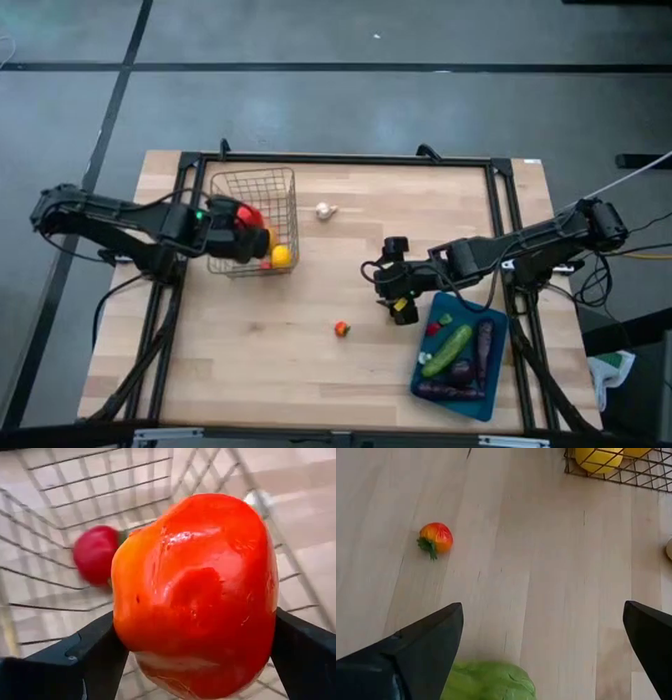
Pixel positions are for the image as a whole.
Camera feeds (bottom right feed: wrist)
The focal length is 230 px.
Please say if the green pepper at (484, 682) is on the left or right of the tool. Left.
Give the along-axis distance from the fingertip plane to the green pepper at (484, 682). Approximately 0.053 metres.
